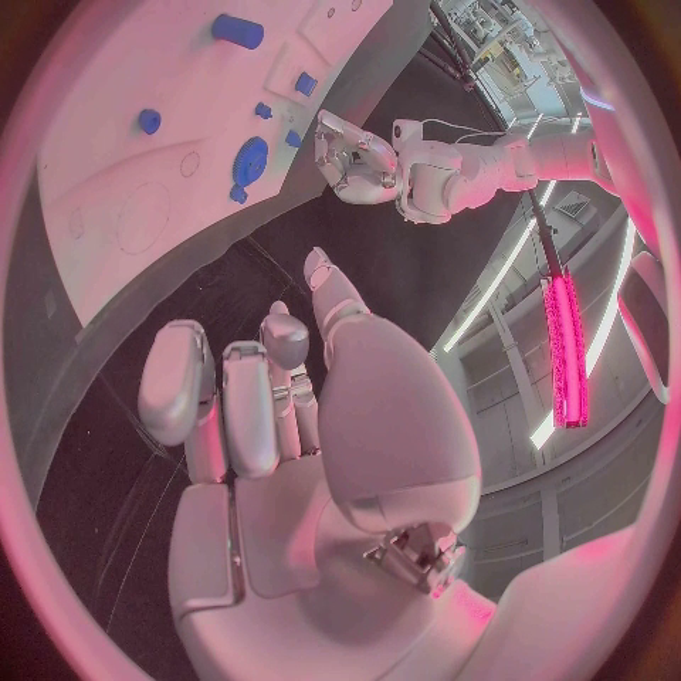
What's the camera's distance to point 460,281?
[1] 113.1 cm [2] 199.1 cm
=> 1
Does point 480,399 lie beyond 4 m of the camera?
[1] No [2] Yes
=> 1
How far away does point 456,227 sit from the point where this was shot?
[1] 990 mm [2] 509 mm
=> 1
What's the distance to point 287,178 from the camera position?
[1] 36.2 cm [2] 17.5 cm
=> 1
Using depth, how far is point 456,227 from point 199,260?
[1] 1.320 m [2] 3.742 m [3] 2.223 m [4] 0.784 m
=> 1
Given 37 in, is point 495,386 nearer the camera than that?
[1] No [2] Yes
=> 1
